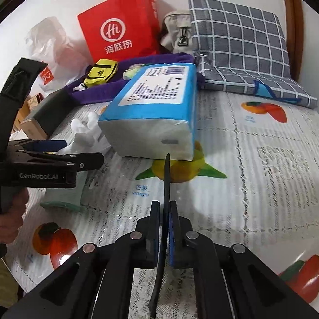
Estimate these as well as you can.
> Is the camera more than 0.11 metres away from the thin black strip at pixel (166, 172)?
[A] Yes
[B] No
[A]
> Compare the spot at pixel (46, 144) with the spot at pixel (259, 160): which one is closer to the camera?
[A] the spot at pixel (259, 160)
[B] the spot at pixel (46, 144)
[A]
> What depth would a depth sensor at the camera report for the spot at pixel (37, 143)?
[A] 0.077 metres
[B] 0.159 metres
[B]
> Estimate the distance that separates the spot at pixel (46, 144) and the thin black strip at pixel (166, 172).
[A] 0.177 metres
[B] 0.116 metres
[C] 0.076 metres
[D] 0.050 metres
[A]
